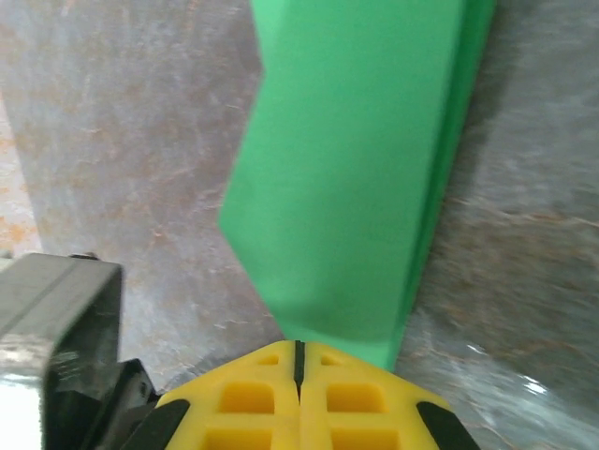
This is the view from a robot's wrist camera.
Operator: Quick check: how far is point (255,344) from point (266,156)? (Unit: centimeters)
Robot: about 9.1 cm
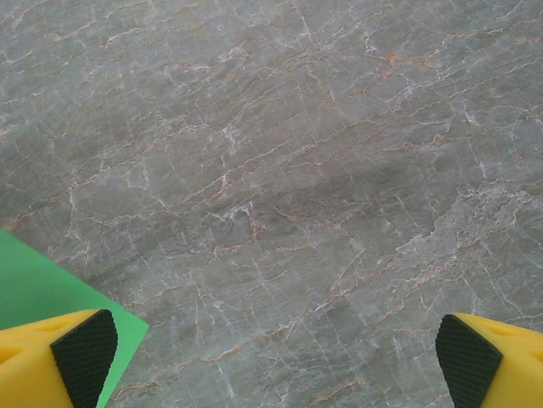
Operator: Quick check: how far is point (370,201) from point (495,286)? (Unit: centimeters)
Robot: about 9.4 cm
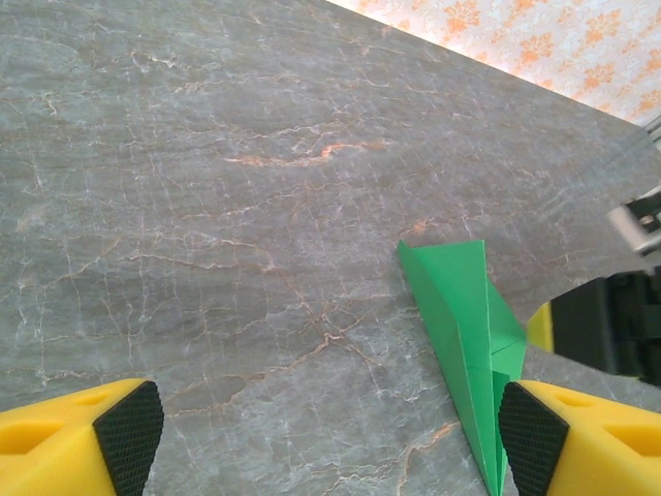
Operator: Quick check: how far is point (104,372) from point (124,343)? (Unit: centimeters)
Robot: about 1.9 cm
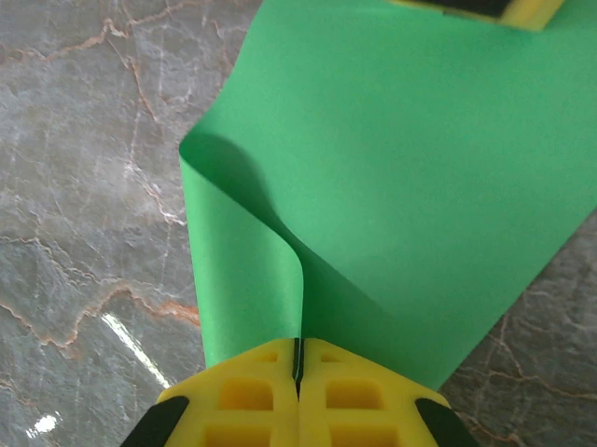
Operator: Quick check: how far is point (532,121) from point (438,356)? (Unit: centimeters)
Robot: about 5.3 cm
